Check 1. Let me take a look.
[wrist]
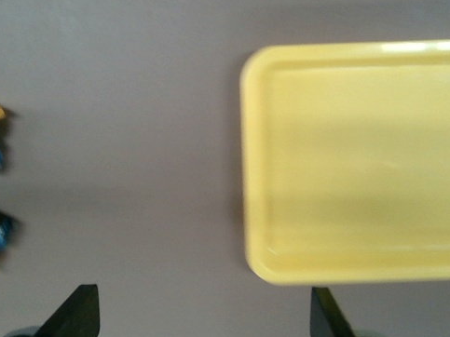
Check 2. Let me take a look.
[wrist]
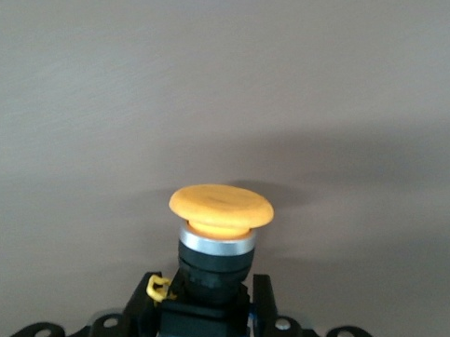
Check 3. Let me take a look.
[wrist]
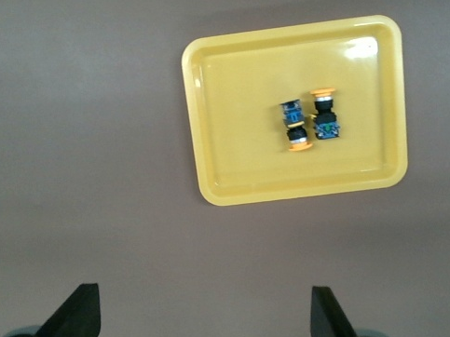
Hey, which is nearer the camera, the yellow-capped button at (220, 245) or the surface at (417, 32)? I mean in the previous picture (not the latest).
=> The yellow-capped button at (220, 245).
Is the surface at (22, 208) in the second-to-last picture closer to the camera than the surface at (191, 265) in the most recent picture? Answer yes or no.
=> Yes.
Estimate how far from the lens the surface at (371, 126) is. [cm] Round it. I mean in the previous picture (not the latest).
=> 17 cm.
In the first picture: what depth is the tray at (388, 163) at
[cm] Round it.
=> 40 cm.
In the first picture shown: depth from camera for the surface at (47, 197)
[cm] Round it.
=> 43 cm.
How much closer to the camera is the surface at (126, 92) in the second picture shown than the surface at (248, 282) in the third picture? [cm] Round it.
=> 46 cm.
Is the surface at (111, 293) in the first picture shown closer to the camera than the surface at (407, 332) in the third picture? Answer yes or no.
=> Yes.
